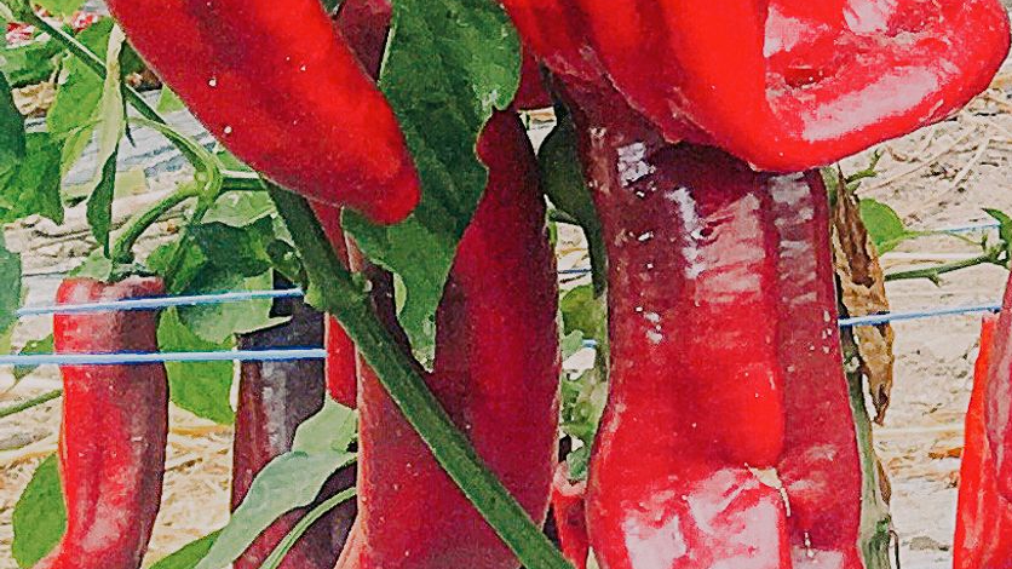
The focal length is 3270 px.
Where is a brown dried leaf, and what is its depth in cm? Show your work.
Pixel: (863, 296)
Endpoints: (839, 182), (886, 412)
Apparent size = √((886 - 839)² + (412 - 182)²) = 235 px
Actual size ≈ 6.1 cm
Distance from the camera = focal length · actual size / apparent size = 3270 · 6.1 / 235 = 84.9 cm
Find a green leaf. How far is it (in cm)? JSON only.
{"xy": [435, 114], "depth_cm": 63.5}
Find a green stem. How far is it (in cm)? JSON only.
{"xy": [429, 412], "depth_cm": 67.3}
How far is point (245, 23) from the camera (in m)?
0.58
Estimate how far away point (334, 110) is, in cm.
60.0
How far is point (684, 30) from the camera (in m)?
0.59
